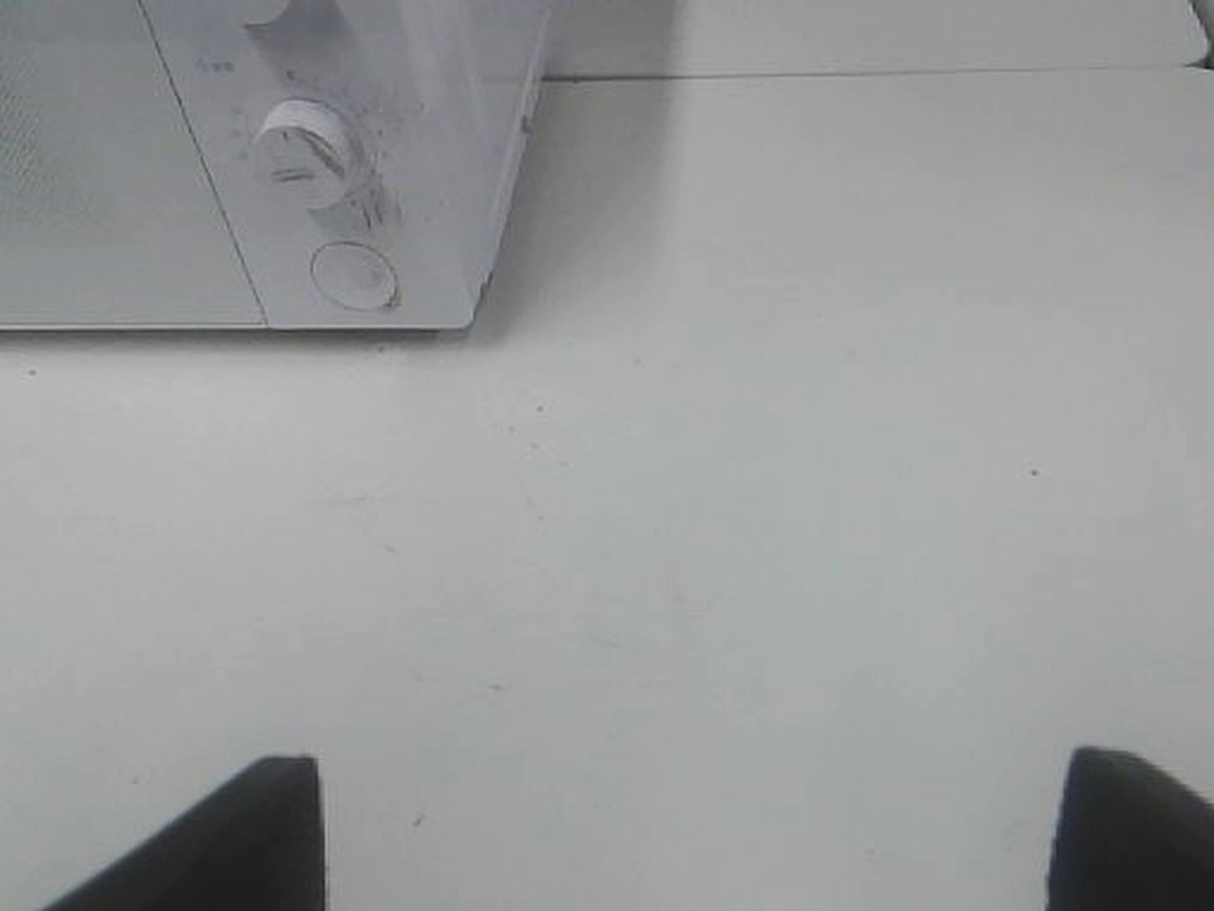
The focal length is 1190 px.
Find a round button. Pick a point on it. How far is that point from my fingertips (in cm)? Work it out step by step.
Where the fingertips would meet: at (688, 836), depth: about 12.0 cm
Round button: at (357, 276), depth: about 51.0 cm
Ahead = object depth - fingertip depth = 51.0 - 12.0 = 39.0 cm
Right of the fingertips: about -14.0 cm
Down from the fingertips: about -13.8 cm
Distance = sqrt(ahead^2 + right^2 + down^2) = sqrt(39.0^2 + (-14.0)^2 + (-13.8)^2) = 43.7 cm
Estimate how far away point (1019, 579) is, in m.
0.45
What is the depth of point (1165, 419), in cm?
50.0
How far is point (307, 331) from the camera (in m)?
0.56
